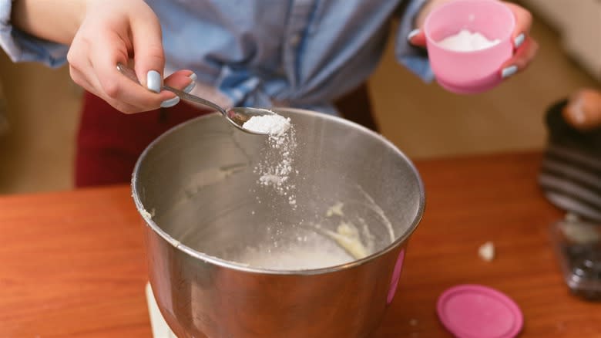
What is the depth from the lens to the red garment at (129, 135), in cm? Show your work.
Opposite edges: (82, 111), (210, 111)
Physical span parallel to the image plane: about 21.6 cm
Apparent span = 210 - 82 = 128 px
Focal length: about 600 px
Depth = focal length * physical span / apparent span = 600 * 21.6 / 128 = 101.2 cm
